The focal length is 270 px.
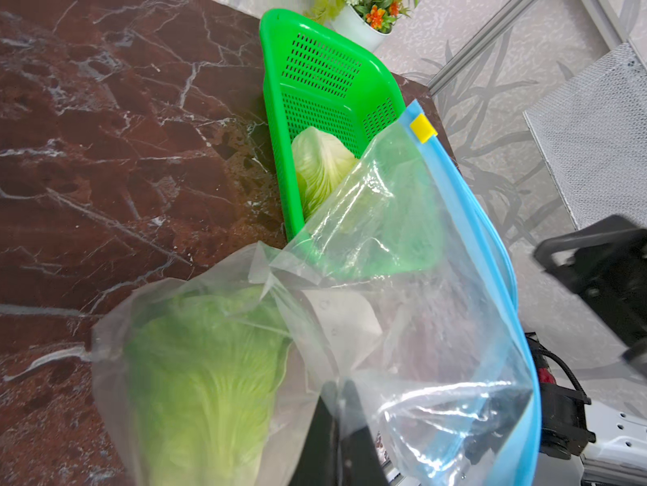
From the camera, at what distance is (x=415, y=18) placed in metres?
0.625

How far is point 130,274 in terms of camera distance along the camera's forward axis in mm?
290

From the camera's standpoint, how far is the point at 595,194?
54.4 cm

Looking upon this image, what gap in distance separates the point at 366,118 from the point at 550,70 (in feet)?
1.591

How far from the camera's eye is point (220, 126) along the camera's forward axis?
0.396m

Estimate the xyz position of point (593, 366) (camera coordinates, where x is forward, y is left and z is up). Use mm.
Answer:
(590, -632, -270)

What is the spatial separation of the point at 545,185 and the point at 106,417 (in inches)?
34.70

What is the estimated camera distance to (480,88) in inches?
29.05

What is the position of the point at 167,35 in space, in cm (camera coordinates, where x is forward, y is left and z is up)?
(39.8, 21.8, 27.3)

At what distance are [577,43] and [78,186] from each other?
0.930m

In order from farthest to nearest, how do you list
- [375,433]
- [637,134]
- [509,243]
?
[509,243], [637,134], [375,433]

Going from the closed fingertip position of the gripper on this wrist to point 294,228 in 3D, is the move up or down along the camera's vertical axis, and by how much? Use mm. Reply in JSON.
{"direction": "up", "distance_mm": 64}

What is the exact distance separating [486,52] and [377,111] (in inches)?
18.39

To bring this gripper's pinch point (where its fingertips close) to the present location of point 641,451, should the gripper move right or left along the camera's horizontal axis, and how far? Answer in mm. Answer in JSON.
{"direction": "right", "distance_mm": 409}

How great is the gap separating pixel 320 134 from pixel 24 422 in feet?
1.242

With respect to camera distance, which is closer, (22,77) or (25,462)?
(25,462)

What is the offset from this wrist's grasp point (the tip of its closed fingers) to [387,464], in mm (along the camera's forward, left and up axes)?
(150, -52, -139)

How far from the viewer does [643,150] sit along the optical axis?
0.479 metres

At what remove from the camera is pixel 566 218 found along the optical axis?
609 mm

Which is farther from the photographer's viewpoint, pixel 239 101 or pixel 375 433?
pixel 239 101

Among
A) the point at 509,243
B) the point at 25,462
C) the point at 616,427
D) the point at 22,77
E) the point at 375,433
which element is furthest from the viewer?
the point at 509,243

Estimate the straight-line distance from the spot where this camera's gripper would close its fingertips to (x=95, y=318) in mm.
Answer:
276

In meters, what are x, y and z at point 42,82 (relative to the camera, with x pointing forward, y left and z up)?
(0.305, 0.292, 0.157)

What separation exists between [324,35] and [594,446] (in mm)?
683

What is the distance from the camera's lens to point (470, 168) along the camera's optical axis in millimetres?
779

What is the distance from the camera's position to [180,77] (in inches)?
15.30

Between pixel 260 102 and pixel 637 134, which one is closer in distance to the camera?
pixel 260 102
